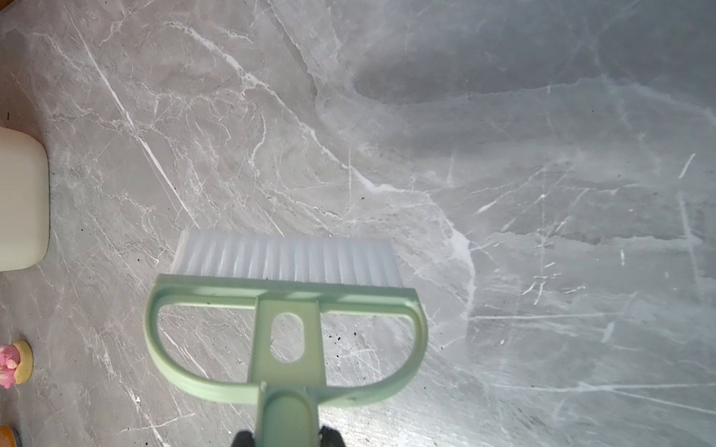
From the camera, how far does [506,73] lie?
0.236m

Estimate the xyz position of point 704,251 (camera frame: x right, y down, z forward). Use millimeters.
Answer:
(159, 14, 204)

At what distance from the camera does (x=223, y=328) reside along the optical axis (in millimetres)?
307

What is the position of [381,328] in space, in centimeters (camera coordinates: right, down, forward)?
(1.4, 7.0, 25.6)

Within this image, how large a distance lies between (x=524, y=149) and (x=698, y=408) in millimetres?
143

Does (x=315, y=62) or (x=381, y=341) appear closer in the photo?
(x=381, y=341)

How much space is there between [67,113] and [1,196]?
128mm

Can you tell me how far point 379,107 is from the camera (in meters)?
0.262

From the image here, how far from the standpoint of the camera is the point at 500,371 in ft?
0.755

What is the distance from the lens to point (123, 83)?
36.9cm

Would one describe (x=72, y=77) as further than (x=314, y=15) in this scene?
Yes

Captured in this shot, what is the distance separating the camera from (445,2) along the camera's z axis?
24.9 centimetres

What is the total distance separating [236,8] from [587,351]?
34.8 centimetres

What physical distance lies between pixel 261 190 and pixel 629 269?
0.240 m

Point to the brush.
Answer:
[286, 317]

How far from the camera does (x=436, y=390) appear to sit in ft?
0.795

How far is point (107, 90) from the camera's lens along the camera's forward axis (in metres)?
0.379

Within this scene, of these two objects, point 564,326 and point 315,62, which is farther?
point 315,62
